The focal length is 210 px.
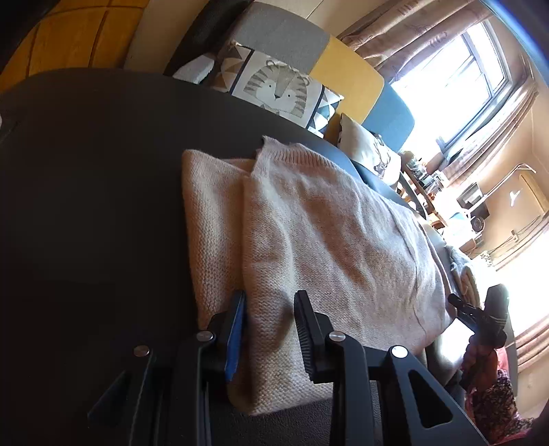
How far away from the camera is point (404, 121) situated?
0.915m

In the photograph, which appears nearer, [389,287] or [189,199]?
[189,199]

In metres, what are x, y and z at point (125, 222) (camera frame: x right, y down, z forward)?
(-0.100, -0.012, 0.123)

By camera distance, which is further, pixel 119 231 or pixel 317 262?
pixel 317 262

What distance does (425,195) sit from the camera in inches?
46.46

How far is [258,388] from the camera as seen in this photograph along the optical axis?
0.093m

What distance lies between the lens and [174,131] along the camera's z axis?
199 millimetres

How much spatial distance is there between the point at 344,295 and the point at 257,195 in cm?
11.1

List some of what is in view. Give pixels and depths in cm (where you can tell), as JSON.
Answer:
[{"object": "narrower folded strip", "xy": [212, 219], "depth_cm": 14.8}, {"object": "black table", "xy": [85, 171]}, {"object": "beige knitted sweater", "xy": [326, 233], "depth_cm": 19.6}]

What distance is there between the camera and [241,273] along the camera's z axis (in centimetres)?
13.7

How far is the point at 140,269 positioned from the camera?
0.373 ft

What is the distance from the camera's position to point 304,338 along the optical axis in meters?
0.084

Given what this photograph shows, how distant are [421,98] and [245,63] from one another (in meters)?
1.377

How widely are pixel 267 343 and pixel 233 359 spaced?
1.36 inches

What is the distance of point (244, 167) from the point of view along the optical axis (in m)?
0.212

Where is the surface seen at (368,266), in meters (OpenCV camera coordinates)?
(0.099, 0.027, 0.195)

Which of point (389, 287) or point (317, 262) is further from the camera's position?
point (389, 287)

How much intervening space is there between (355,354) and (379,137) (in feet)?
3.842
